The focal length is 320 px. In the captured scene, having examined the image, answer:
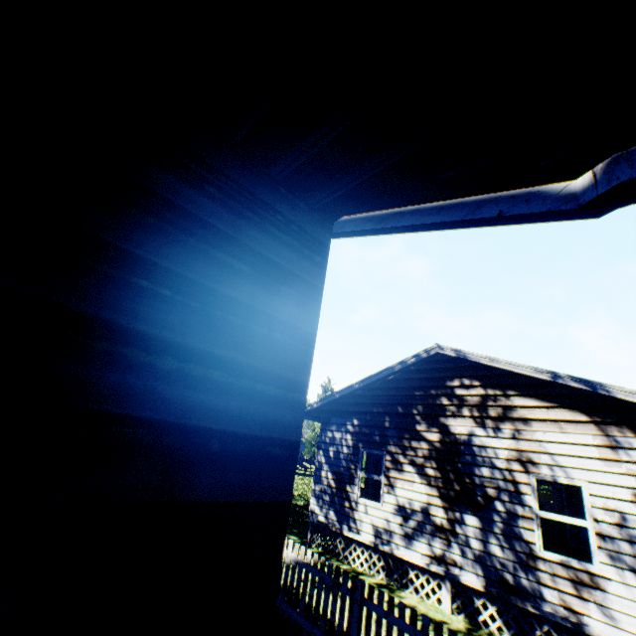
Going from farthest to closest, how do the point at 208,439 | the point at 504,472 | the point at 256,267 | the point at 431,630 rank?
the point at 504,472
the point at 431,630
the point at 256,267
the point at 208,439

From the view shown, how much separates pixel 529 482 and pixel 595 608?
2.17m

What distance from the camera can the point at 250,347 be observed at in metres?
1.27

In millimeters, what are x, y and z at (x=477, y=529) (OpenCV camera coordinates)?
(3856, 5105, 7688)

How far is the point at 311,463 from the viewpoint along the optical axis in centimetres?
3991

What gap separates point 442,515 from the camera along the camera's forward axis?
8.33 metres

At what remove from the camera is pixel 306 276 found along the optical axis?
1562 mm

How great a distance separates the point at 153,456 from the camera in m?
0.97

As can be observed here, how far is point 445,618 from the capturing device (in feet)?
23.7

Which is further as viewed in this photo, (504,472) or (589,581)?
(504,472)

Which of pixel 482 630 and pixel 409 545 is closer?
pixel 482 630

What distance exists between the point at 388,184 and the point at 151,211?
1008 millimetres

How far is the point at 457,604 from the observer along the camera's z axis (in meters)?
8.05

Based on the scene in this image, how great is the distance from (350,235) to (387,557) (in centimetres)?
1011

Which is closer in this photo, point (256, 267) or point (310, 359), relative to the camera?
point (256, 267)

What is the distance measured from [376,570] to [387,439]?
3.81 metres

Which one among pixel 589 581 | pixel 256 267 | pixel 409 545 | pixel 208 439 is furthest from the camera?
pixel 409 545

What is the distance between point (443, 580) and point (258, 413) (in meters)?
9.54

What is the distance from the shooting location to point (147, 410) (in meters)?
0.98

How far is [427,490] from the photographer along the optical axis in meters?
8.81

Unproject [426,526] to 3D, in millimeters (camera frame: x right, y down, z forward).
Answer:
(2914, 5575, 8516)

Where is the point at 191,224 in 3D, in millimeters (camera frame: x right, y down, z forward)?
(-474, -351, 1188)

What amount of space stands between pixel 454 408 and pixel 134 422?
375 inches
